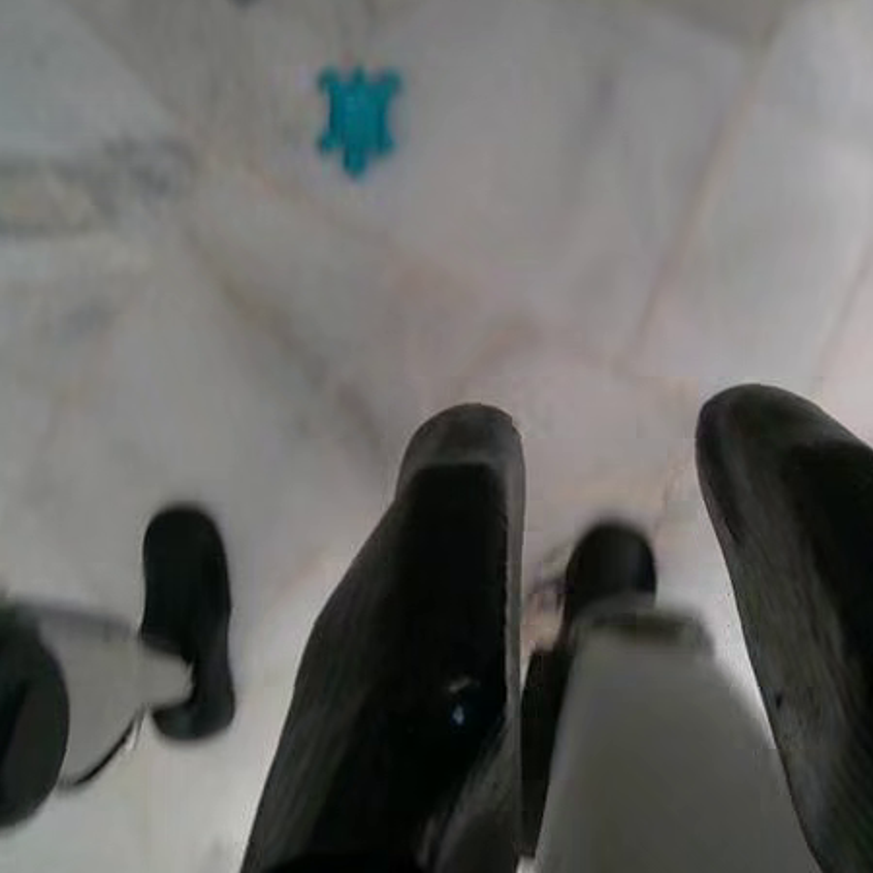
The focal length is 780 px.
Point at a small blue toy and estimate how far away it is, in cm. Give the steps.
Position in the image: (359, 96)
Opposite edges: (357, 177), (360, 69)
Size in pixels = √((360 - 357)² + (177 - 69)²) = 108 px
True size ≈ 9.3 cm
Distance = focal length · true size / size in pixels = 780 · 9.3 / 108 = 67.2 cm
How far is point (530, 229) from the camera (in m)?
0.653
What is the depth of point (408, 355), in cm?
65.8
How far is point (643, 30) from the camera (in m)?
0.653
